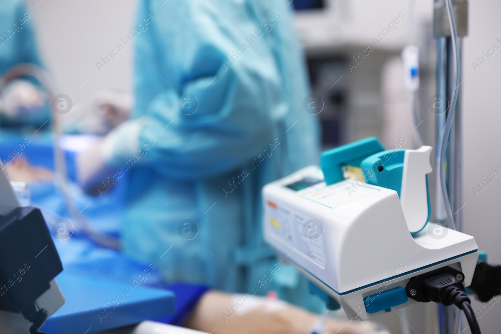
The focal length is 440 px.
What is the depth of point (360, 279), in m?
0.341
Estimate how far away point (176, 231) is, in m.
0.690
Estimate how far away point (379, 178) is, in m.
0.378
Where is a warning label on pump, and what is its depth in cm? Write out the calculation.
Position in the image: (297, 231)
Edge pixels: (265, 206), (323, 257)
Size in the image = √((323 - 265)² + (257 - 206)²) = 77 px
Physical size ≈ 7.3 cm
Depth = focal length · physical size / size in the image = 440 · 7.3 / 77 = 41.7 cm
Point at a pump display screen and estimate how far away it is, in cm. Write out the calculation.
Position in the image: (303, 183)
Edge pixels: (287, 187), (321, 180)
Size in the image = √((321 - 287)² + (187 - 180)²) = 35 px
Physical size ≈ 3.7 cm
Depth = focal length · physical size / size in the image = 440 · 3.7 / 35 = 46.5 cm
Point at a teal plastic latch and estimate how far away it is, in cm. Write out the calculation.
Position in the image: (347, 157)
Edge pixels: (322, 171), (378, 141)
Size in the image = √((378 - 322)² + (171 - 141)²) = 64 px
Physical size ≈ 6.1 cm
Depth = focal length · physical size / size in the image = 440 · 6.1 / 64 = 41.9 cm
